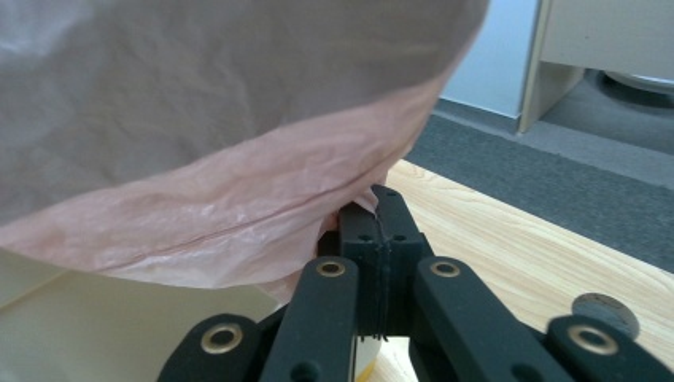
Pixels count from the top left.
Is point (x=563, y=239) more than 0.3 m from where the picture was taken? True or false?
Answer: true
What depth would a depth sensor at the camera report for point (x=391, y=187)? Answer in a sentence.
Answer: Its depth is about 0.498 m.
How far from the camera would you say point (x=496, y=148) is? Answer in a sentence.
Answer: It's roughly 1.453 m from the lens.
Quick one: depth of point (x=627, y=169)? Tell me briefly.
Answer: Somewhere near 1.234 m.
